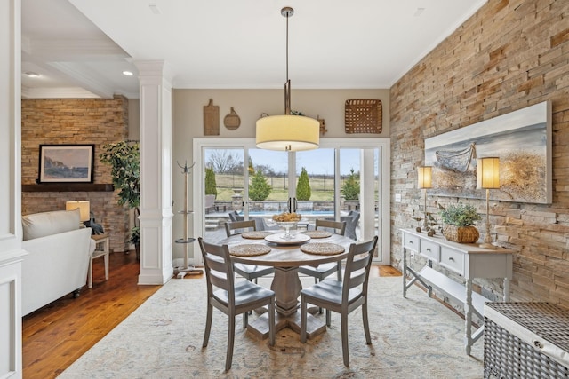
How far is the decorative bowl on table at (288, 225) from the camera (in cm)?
260.0
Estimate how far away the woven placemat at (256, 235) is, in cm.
298.8
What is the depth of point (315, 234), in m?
3.04
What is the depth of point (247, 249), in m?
2.37
